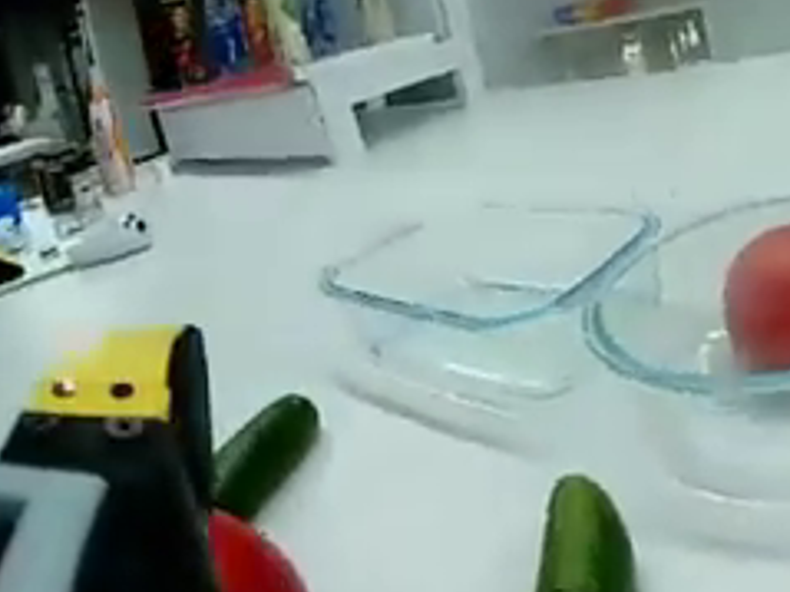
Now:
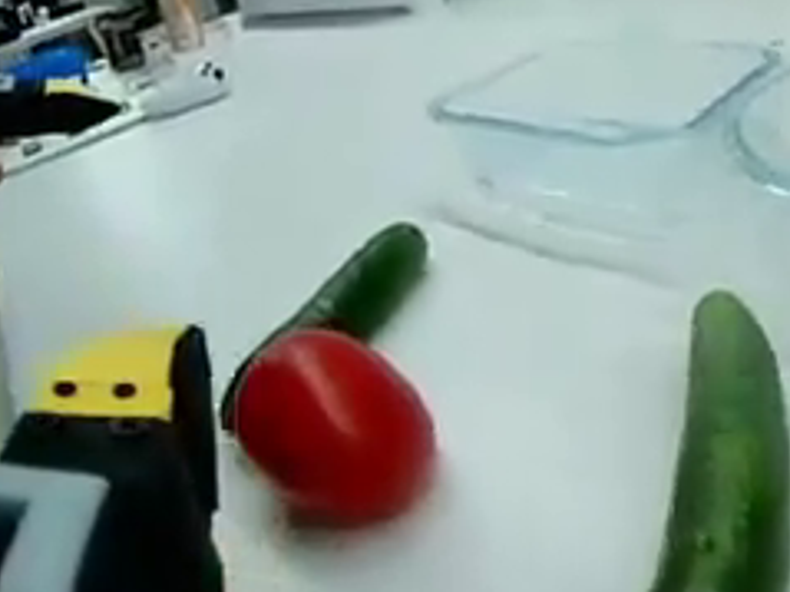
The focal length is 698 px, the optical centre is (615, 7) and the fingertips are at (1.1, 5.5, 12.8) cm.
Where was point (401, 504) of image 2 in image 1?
out of view
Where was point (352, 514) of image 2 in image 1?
out of view
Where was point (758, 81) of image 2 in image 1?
[634, 250]
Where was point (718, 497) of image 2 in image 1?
out of view
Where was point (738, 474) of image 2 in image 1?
out of view
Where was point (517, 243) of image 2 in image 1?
[403, 414]
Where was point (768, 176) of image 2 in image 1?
[625, 367]
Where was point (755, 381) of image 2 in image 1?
[601, 567]
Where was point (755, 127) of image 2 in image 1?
[622, 306]
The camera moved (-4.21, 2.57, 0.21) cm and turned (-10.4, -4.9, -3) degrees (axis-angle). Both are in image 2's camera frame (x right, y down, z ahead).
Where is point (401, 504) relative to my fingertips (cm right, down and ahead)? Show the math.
Same point in image 1: out of view, so can't triangulate
Depth by eye ≈ 18.0 cm
Right of the camera ≈ -7.1 cm
Down from the camera ≈ 16.5 cm
From the fingertips = (right, down, depth) - fingertips = (-7.1, 16.5, 18.0) - (1.1, 5.5, 12.8) = (-8.2, 11.0, 5.2) cm
Between the fingers? no
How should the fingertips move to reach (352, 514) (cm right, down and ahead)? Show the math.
Same point in image 1: out of view, so can't triangulate
Depth by eye ≈ 16.6 cm
Right of the camera ≈ -8.4 cm
Down from the camera ≈ 16.1 cm
From the fingertips = (right, down, depth) - fingertips = (-8.4, 16.1, 16.6) - (1.1, 5.5, 12.8) = (-9.5, 10.6, 3.8) cm
Between the fingers? no
